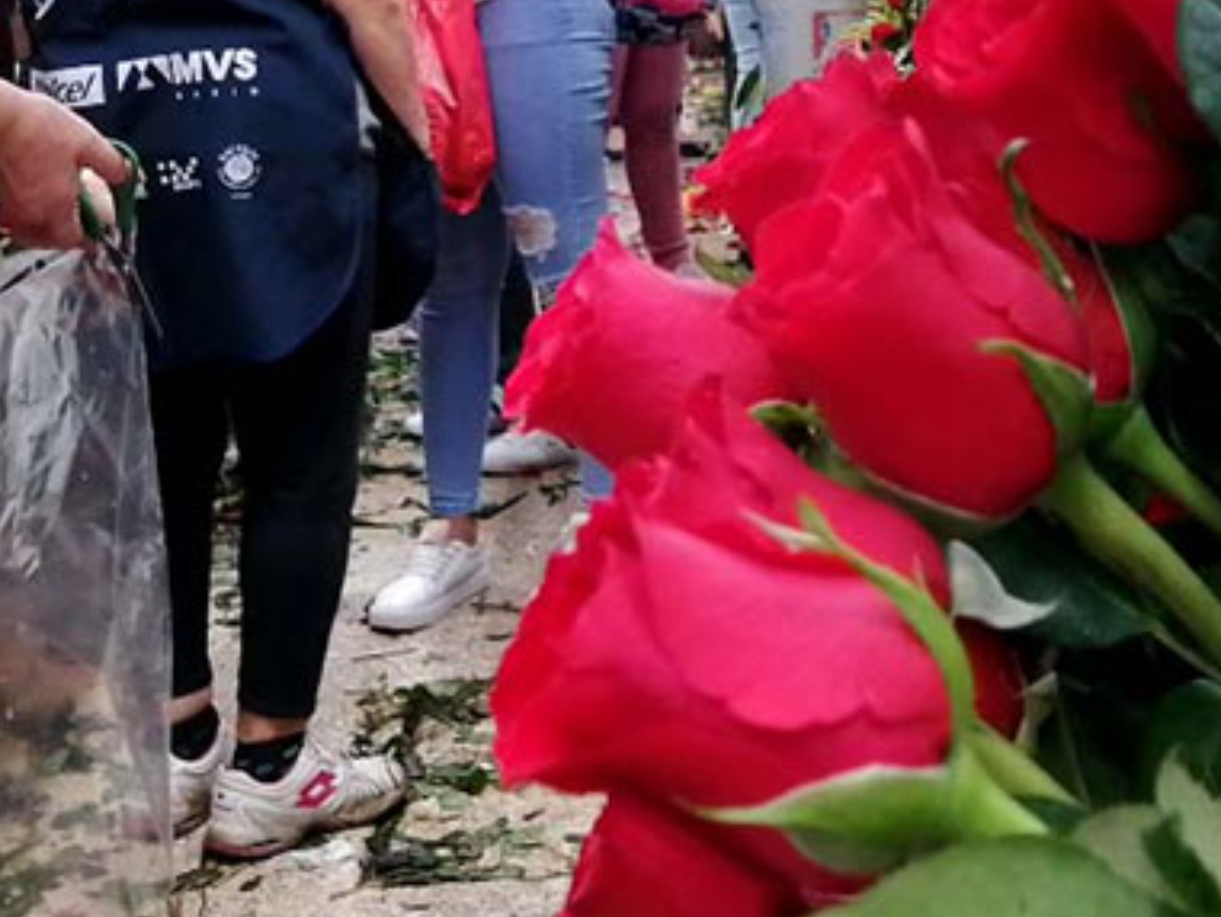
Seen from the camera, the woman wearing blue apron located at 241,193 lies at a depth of 4.23 m.
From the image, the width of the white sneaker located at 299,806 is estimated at 0.09 m.
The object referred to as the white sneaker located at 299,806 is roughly 0.27 m long.
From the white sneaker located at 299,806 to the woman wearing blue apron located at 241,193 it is 0.86 m.
